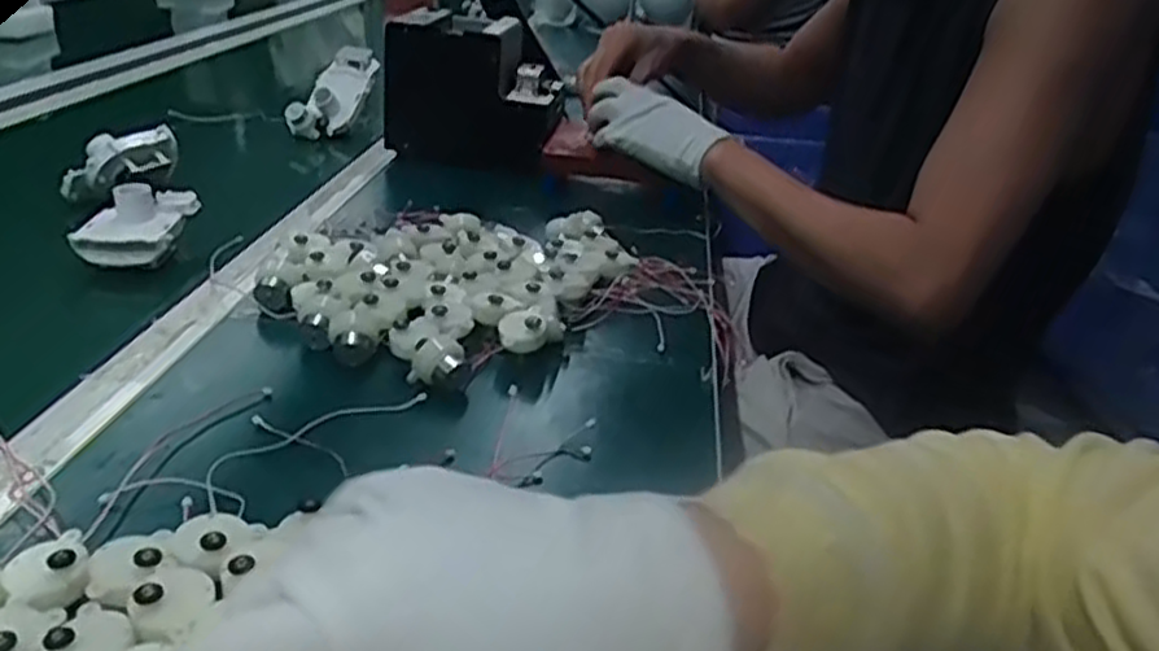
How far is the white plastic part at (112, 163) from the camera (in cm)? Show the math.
Edges: (62, 177), (178, 158)
Physical span ~ 10.5 cm
Span in pixels = sqrt((178 - 62)**2 + (177 - 158)**2) = 118 px
Focal length ~ 900 px
Distance from the camera = focal length * physical span / span in pixels = 900 * 10.5 / 118 = 80.1 cm
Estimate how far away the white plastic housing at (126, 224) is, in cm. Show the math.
Edges: (67, 239), (201, 204)
Physical span ~ 11.0 cm
Span in pixels = sqrt((201 - 67)**2 + (239 - 204)**2) = 138 px
Distance from the camera = focal length * physical span / span in pixels = 900 * 11.0 / 138 = 71.7 cm
